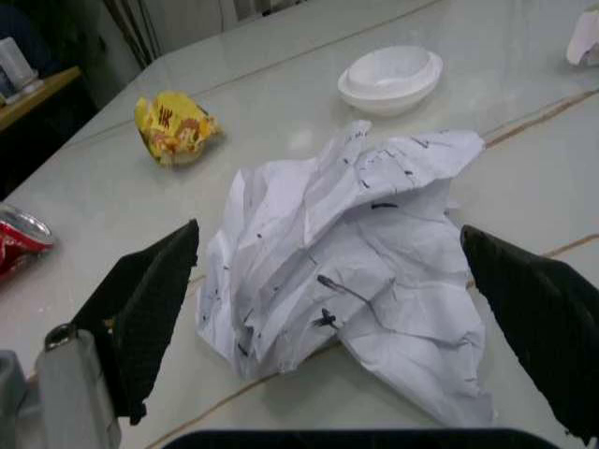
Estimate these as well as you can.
Question: is the camera less than 10 inches away from the point at x=437, y=143
(Y/N)
Answer: Y

Question: Distance from camera: which is greater, the crumpled white paper located at x=365, y=263 or the point at x=142, y=311?
Answer: The crumpled white paper located at x=365, y=263

Question: Compute the depth of the point at x=475, y=188 in camera coordinates. I need it in inches.
Answer: Approx. 7.4 inches

Question: What is the true 3D distance from the point at x=113, y=338 to the crumpled white paper located at x=365, y=263? I need it in inches.
Answer: Approx. 3.5 inches

Question: Estimate how far from the lens the point at x=92, y=55 is. I need it in inches.
Answer: Approx. 95.3 inches

